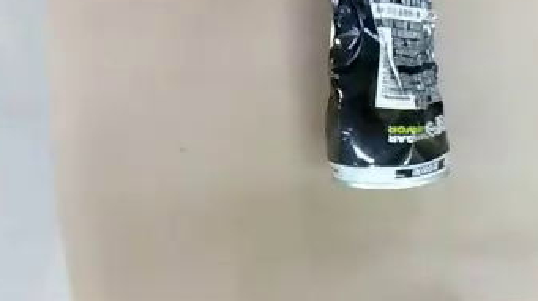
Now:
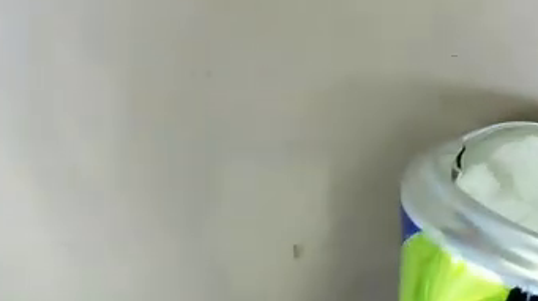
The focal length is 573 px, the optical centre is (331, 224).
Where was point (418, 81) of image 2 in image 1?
out of view
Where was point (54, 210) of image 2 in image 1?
out of view
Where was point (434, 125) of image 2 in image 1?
out of view
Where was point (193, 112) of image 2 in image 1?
out of view
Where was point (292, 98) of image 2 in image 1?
out of view
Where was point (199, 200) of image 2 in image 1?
out of view
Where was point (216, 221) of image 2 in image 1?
out of view
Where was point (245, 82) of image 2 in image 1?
out of view
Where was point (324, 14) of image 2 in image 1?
out of view
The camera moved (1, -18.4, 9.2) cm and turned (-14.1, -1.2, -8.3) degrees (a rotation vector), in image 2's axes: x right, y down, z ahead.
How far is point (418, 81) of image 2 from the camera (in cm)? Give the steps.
In image 1: out of view, so can't triangulate
Depth by eye ≈ 11.5 cm
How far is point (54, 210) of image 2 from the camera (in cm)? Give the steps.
In image 1: out of view, so can't triangulate
Depth by eye ≈ 13.8 cm
